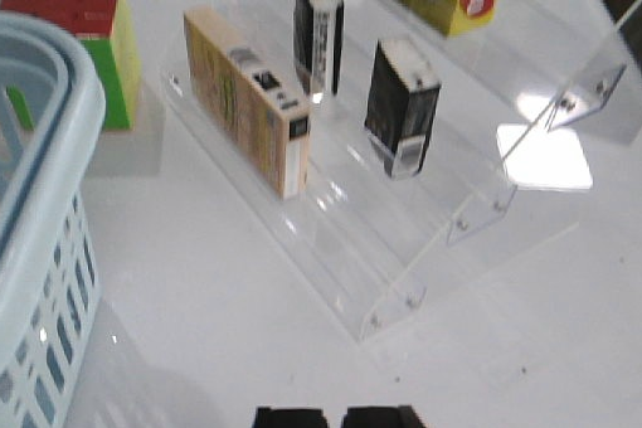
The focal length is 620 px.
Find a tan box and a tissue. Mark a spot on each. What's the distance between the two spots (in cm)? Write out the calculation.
Tan box: pixel (246, 101), depth ≈ 46.5 cm
Tissue: pixel (402, 122), depth ≈ 37.7 cm
Offset across the image ≈ 11.3 cm
Depth offset = 46.5 - 37.7 = 8.8 cm
Total distance = √(offset across the image² + depth offset²) = √(11.3² + 8.8²) = 14.3 cm
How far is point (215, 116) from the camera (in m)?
0.529
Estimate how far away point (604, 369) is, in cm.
43.3
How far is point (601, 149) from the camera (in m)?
0.571
